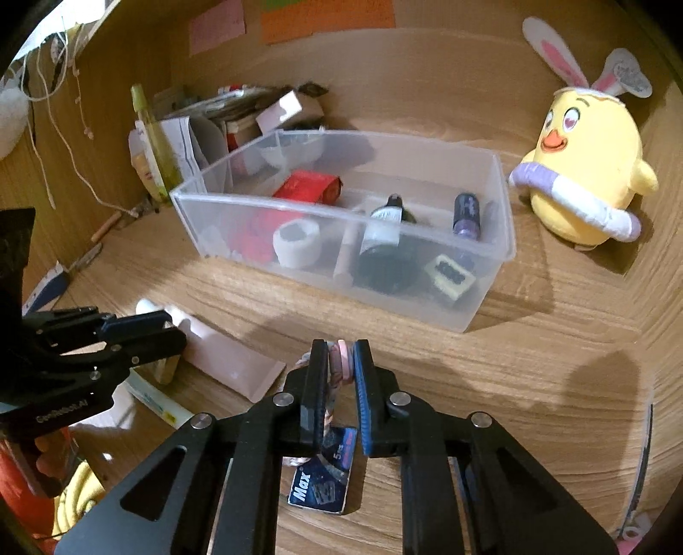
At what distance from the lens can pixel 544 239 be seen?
21.6 cm

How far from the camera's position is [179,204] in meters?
0.198

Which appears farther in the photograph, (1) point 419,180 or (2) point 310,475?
(1) point 419,180

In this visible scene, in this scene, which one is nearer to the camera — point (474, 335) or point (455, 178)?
point (474, 335)

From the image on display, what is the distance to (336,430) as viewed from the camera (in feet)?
0.398

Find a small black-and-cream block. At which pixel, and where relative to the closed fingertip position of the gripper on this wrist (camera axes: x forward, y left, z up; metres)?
[450,276], offset (0.001, -0.059, 0.041)

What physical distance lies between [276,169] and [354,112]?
152mm

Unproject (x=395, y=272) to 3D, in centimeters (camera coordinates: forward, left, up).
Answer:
(15.0, -3.4, 0.6)

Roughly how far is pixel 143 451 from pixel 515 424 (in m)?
0.237

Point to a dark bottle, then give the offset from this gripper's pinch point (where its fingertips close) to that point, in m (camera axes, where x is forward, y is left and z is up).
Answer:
[384, 239], offset (0.004, -0.024, 0.059)

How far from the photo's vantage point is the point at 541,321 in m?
0.155

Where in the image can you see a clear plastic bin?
(455, 310)

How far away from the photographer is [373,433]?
6.2 centimetres

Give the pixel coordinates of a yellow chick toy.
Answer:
(585, 171)

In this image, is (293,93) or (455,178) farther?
(293,93)

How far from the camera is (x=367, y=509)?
0.312ft

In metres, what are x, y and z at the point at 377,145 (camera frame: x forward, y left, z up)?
(0.244, -0.042, 0.142)

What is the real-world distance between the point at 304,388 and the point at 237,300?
0.144 m

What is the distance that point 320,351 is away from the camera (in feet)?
0.338

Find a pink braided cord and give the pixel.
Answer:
[342,359]

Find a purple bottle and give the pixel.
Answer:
(466, 216)

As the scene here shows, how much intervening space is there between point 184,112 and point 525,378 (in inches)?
19.93

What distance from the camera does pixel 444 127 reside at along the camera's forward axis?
0.297m
